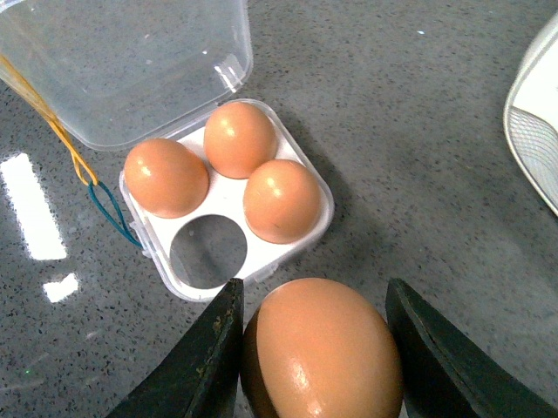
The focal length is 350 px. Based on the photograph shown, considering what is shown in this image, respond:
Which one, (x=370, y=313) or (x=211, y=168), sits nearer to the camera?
(x=370, y=313)

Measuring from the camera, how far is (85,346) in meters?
0.200

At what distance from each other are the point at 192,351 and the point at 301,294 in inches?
1.26

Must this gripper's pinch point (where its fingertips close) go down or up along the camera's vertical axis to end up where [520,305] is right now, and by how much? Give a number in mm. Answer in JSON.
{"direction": "down", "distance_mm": 30}

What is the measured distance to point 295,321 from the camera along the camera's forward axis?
0.084 m

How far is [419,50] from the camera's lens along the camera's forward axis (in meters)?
0.266

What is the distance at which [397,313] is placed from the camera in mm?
85

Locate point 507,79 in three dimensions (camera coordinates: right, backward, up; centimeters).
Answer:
(16.6, -25.0, 9.7)

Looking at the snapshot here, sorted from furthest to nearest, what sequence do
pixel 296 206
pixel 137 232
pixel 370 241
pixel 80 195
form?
pixel 80 195
pixel 370 241
pixel 137 232
pixel 296 206

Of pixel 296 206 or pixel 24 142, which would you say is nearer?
pixel 296 206

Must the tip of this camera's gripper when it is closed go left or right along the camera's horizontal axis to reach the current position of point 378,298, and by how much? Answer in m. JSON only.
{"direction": "right", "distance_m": 0.050}

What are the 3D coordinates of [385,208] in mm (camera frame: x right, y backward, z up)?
(68, -221, 3)

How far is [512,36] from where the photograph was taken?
0.866ft

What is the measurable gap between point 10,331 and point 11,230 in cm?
6.6

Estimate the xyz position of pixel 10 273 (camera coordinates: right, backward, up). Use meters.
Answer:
(-0.171, -0.219, -0.038)

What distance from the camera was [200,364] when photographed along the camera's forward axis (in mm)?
67

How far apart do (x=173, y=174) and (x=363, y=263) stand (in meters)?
0.120

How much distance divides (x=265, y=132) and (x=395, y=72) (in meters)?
0.135

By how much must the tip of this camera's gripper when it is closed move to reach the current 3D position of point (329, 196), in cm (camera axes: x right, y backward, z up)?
(1.8, -8.4, 3.1)

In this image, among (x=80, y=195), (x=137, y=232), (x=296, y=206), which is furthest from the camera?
(x=80, y=195)

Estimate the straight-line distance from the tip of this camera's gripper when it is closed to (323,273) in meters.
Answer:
0.111

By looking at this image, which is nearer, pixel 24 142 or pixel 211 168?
pixel 211 168

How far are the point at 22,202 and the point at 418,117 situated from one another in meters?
0.281

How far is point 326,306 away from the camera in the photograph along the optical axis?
8.7cm

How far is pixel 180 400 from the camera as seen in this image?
59 mm

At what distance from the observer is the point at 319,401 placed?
7.3cm

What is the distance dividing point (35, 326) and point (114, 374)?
2.35 inches
